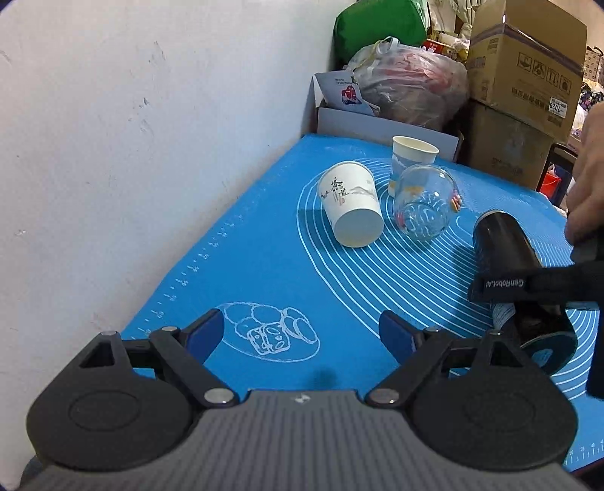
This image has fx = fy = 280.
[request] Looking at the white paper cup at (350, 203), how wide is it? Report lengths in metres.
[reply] 0.057 m or so.
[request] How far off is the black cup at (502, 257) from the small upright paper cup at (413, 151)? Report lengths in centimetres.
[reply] ~19.7 cm
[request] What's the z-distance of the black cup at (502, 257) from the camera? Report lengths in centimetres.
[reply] The camera is 21.1 cm from the black cup at (502, 257).
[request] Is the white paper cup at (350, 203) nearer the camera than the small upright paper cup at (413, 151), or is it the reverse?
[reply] The white paper cup is nearer.
